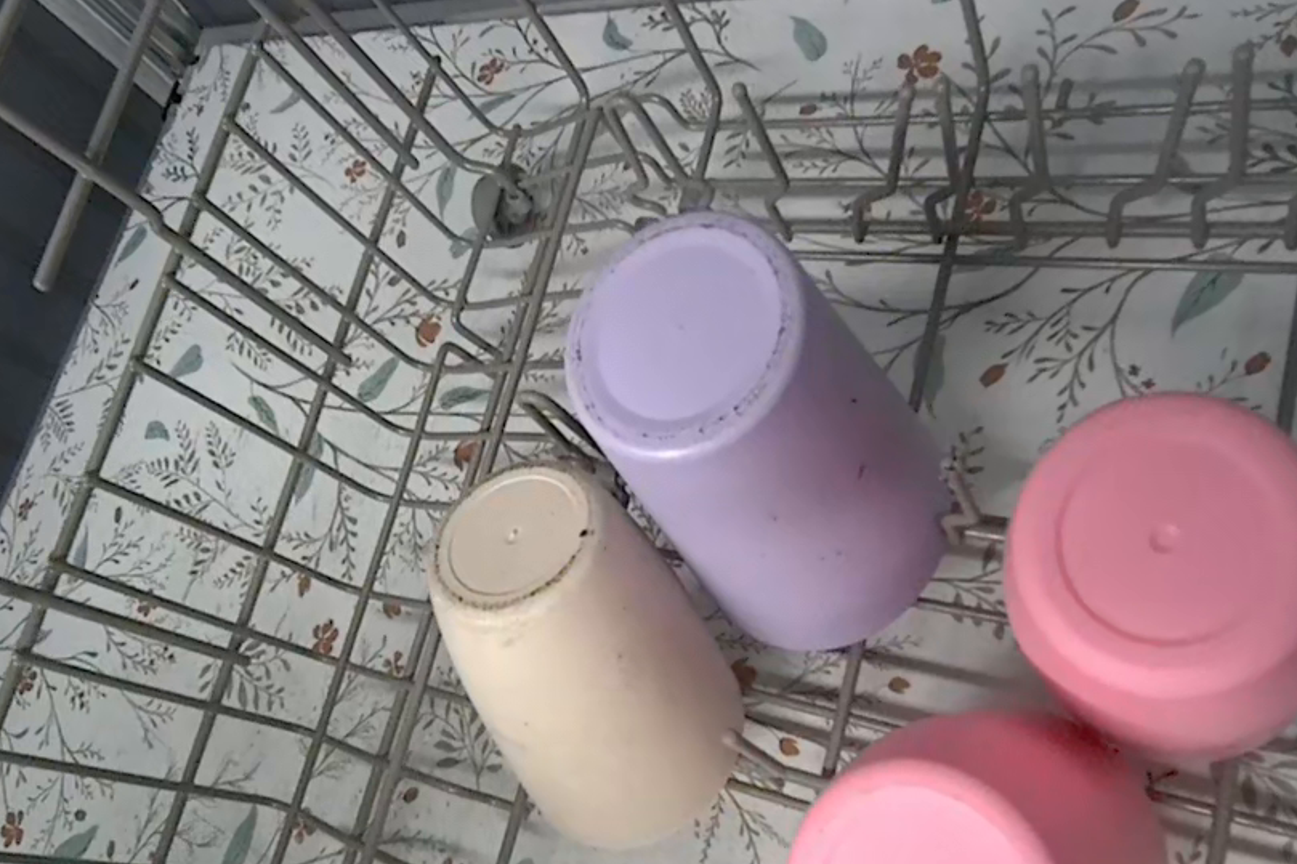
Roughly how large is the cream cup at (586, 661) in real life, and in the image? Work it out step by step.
True size ≈ 12.0 cm
Edge pixels: (483, 483), (684, 831)
Size in pixels = sqrt((684 - 483)^2 + (831 - 483)^2) = 402 px
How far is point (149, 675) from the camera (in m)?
0.55
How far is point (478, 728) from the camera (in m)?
0.45
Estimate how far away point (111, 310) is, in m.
0.68
